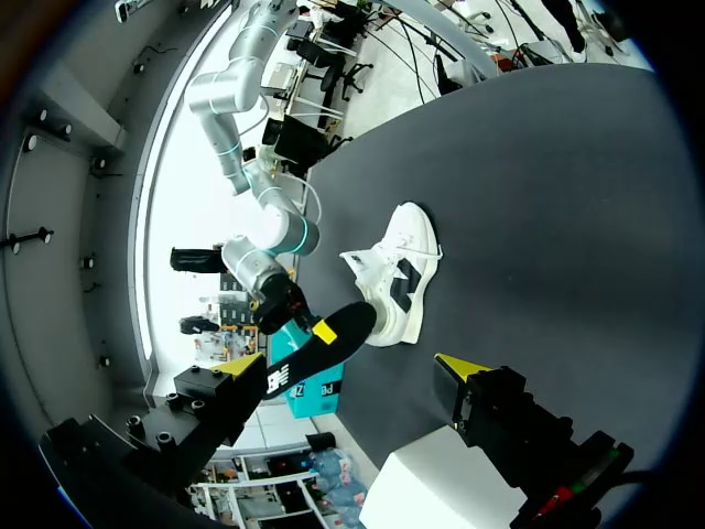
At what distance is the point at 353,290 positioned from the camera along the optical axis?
0.689 meters

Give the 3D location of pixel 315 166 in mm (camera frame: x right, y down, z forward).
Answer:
(-176, -525, 1091)

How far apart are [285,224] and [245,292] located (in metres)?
2.762

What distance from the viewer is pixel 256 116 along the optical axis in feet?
9.119

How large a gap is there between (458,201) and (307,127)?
2426mm

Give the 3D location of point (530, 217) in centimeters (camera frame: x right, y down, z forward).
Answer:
(26.3, -7.7, 25.9)

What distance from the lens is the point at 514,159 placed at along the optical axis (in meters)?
0.272

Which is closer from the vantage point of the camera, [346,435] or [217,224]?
[346,435]

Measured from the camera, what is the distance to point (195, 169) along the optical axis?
2565mm

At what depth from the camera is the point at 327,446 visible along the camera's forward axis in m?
2.243

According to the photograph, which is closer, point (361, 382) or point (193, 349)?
point (361, 382)

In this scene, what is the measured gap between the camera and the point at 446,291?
0.397 m

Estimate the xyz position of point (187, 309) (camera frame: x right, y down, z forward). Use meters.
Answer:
(-2.456, 0.585, 2.867)

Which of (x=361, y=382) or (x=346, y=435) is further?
(x=346, y=435)

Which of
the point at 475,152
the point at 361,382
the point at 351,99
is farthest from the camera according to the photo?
the point at 351,99

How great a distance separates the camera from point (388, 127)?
1.885ft

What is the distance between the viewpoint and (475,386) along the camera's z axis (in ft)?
0.207

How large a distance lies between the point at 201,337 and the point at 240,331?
0.733m

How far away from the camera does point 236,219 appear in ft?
9.859

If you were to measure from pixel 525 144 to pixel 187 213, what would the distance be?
358.4 cm

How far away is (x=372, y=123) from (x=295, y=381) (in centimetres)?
242.0

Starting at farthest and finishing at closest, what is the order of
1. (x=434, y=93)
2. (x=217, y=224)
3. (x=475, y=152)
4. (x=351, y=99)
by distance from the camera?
(x=217, y=224) → (x=351, y=99) → (x=434, y=93) → (x=475, y=152)

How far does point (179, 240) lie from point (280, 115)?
7.857 feet
